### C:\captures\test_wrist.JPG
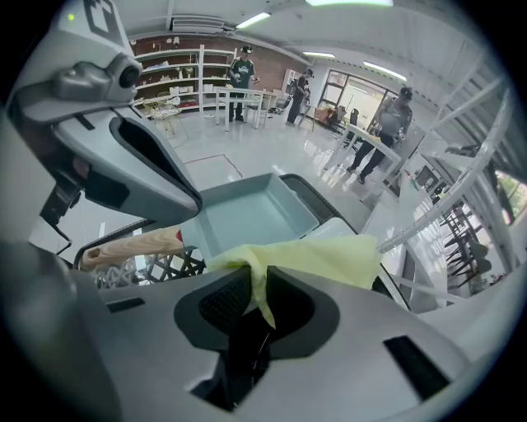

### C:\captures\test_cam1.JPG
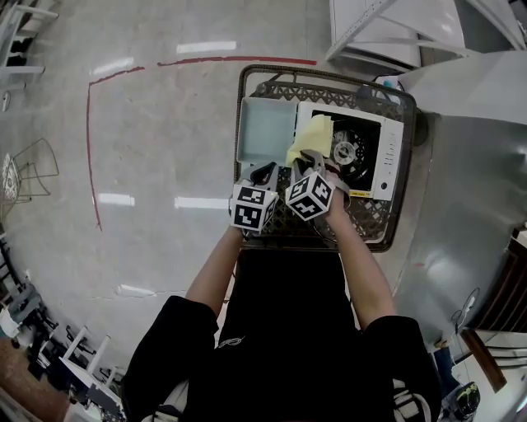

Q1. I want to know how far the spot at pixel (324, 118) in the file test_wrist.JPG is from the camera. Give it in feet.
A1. 11.7 ft

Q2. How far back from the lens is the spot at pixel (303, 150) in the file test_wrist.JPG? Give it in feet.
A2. 6.9 ft

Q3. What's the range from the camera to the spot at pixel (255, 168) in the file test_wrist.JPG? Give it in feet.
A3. 5.0 ft

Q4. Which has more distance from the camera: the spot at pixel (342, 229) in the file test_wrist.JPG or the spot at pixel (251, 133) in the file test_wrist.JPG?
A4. The spot at pixel (251, 133) in the file test_wrist.JPG

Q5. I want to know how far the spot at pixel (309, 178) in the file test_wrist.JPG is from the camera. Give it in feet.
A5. 5.2 ft

